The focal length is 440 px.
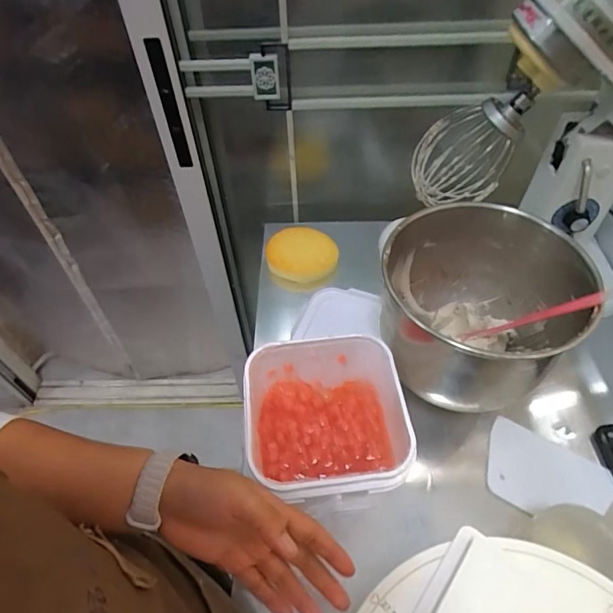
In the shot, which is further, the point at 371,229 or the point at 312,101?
the point at 371,229

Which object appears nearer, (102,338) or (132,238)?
(132,238)

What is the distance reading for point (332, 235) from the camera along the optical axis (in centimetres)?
86.0

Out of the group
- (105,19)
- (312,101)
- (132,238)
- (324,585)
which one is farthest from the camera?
(132,238)

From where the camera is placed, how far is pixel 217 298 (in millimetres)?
1228

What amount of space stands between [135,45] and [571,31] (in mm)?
704

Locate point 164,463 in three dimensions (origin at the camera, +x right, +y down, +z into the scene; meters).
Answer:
(-0.111, 0.123, 0.347)

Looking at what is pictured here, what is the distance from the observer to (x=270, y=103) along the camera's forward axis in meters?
0.726

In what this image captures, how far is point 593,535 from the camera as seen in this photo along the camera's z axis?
1.409 ft

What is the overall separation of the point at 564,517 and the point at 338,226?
0.590 metres

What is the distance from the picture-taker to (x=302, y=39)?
2.130ft

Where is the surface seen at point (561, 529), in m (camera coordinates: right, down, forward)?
(0.251, 0.220, 0.435)

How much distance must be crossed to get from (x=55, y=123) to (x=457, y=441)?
1052 millimetres

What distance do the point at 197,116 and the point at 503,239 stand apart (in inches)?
23.18

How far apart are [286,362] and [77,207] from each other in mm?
745

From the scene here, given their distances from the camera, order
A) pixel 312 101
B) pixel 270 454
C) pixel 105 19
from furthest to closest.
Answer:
1. pixel 105 19
2. pixel 312 101
3. pixel 270 454

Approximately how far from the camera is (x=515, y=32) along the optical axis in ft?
1.586

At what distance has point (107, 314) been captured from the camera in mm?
1297

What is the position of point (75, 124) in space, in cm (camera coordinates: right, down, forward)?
(-52.6, -41.4, 100.8)

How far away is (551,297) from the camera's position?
1.871ft

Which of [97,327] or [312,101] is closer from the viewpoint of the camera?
[312,101]

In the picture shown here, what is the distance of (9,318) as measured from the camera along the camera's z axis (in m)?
1.395

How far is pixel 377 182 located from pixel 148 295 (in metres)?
0.683
